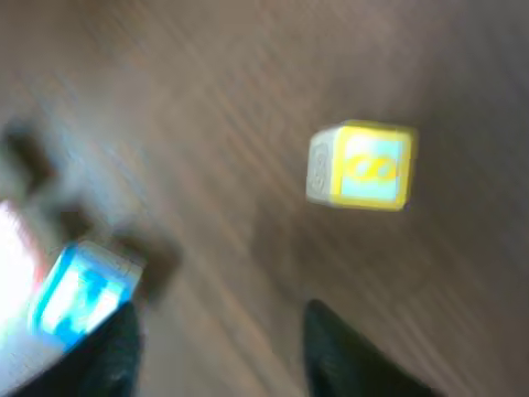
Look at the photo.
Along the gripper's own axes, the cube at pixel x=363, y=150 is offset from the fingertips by 5.6 cm to the right, 3.1 cm up and 5.9 cm forward.
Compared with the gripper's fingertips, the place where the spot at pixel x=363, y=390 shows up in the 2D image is lower.
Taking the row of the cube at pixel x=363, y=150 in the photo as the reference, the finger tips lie below it.
